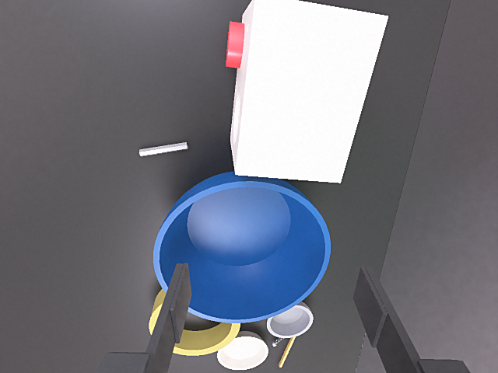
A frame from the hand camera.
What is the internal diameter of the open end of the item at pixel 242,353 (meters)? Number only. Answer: 0.056
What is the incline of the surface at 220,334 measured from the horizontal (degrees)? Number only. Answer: 90
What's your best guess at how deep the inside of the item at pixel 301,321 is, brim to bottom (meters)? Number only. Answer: 0.013
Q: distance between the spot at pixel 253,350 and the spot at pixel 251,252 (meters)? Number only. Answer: 0.157
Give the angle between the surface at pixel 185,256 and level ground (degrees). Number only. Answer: 64
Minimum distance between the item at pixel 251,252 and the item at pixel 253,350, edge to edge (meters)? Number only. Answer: 0.087
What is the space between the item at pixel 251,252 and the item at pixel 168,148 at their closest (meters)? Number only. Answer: 0.030
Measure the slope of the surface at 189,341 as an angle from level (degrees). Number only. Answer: 90
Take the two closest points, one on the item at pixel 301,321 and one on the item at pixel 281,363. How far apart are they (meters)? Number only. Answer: 0.005
